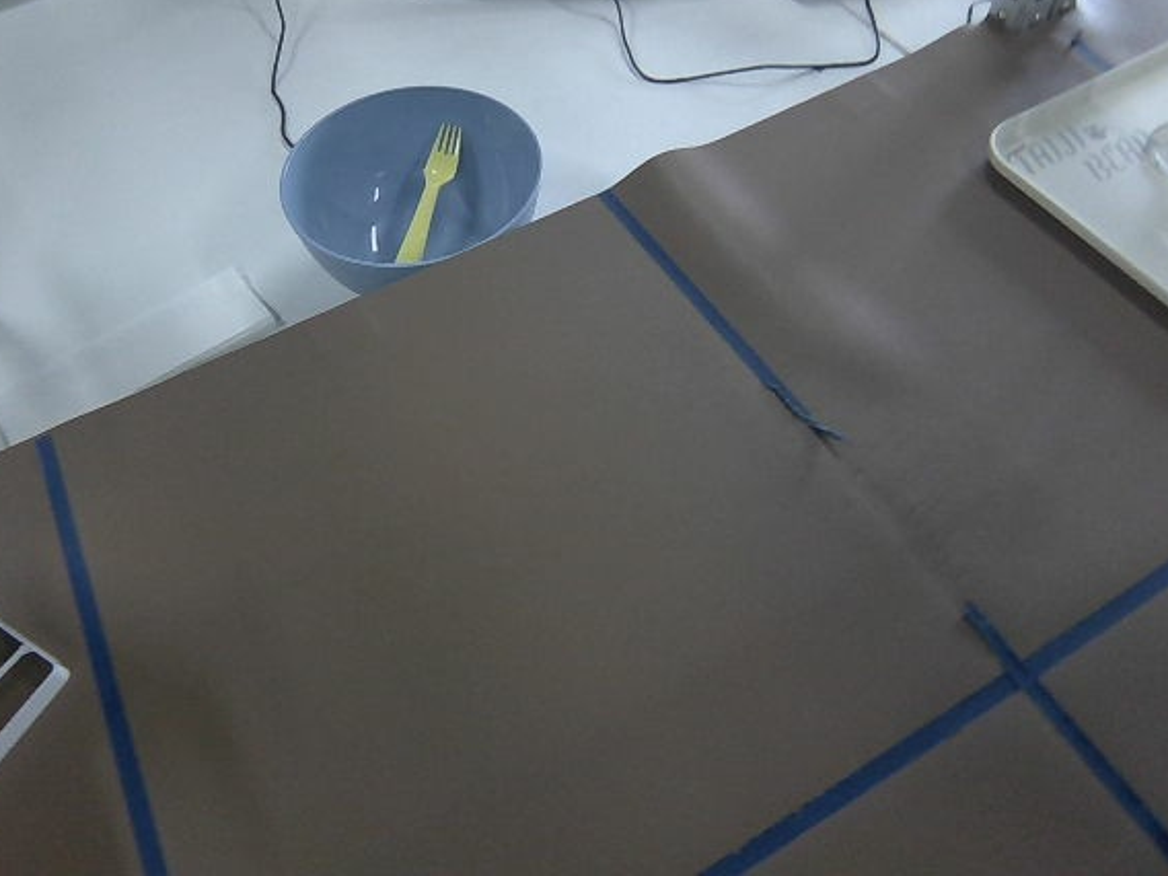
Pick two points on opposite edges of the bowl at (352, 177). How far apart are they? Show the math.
True size ≈ 19.4 cm
Edge pixels: (292, 225), (527, 126)
Size in pixels = √((527 − 292)² + (225 − 126)²) = 255 px
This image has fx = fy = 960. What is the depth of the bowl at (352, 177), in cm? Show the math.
Distance = focal length × true size / size in pixels = 960 × 19.4 / 255 = 73.0 cm
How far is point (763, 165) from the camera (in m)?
0.682
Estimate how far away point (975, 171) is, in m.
0.667
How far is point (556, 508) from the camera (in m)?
0.532
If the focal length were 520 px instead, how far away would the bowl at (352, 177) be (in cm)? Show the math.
Distance = focal length × true size / size in pixels = 520 × 19.4 / 255 = 39.6 cm
